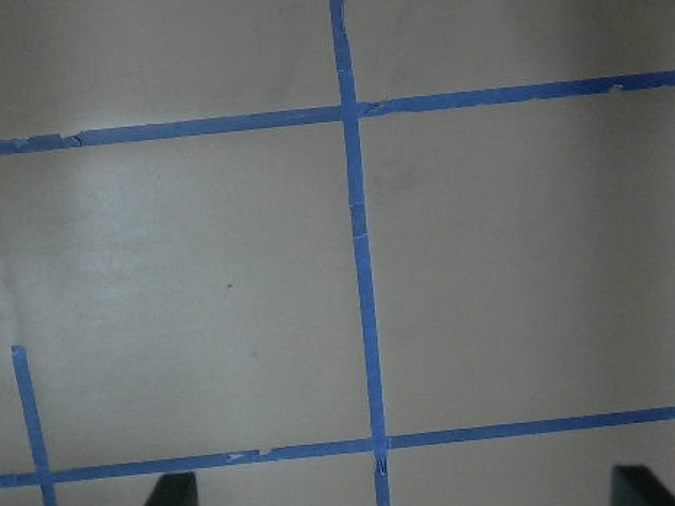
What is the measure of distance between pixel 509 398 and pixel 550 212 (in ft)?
0.452

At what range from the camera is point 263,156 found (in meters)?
0.449

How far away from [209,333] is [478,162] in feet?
0.718

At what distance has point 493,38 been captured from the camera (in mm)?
432

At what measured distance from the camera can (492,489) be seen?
1.656 ft

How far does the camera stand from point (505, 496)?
506mm

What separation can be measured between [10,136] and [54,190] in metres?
0.044

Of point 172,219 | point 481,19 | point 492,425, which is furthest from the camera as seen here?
point 492,425

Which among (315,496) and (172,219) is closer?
(172,219)

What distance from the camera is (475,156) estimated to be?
1.475 feet

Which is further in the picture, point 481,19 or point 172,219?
point 172,219

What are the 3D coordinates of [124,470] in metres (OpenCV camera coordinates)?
(-0.155, 0.158, 0.499)

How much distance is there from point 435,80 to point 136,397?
301 mm

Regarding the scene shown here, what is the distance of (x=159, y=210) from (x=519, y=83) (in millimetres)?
252

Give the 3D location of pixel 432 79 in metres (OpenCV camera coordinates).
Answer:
(0.062, -0.113, 0.438)

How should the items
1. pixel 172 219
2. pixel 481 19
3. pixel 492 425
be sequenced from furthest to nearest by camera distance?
1. pixel 492 425
2. pixel 172 219
3. pixel 481 19

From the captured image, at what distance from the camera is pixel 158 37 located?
1.416 feet

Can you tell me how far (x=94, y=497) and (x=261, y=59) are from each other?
1.109 feet

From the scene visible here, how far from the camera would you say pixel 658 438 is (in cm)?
49.7

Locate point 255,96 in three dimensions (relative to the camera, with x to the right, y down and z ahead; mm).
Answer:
(-53, -101, 440)

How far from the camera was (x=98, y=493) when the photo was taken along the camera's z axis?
1.650 feet

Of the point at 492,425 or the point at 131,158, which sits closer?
the point at 131,158

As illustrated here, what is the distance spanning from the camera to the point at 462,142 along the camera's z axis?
0.447m
